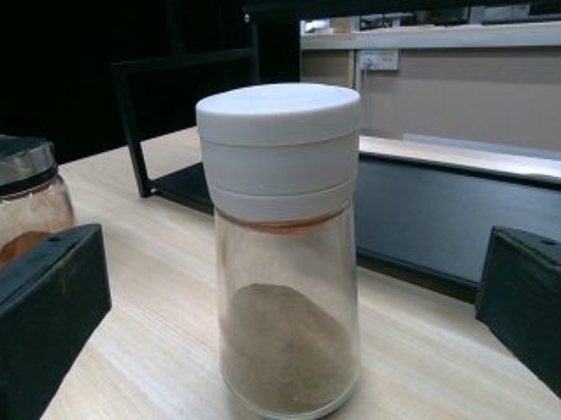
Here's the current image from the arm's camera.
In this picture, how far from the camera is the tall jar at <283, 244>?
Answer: Around 13.6 cm.
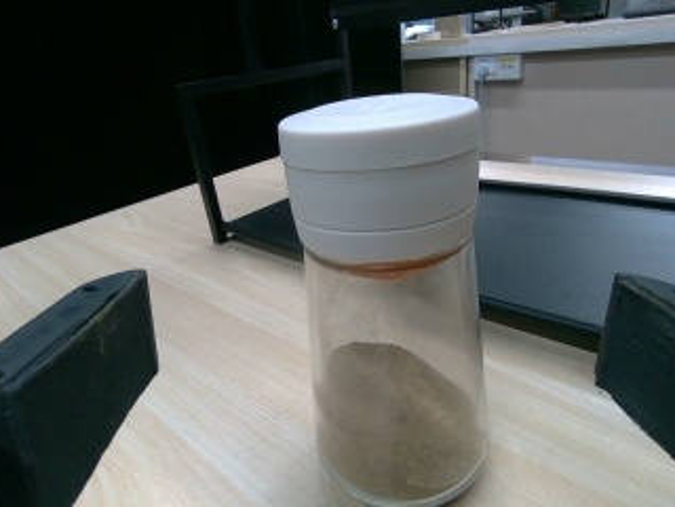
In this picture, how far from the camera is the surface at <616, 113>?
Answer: Around 141.4 cm.
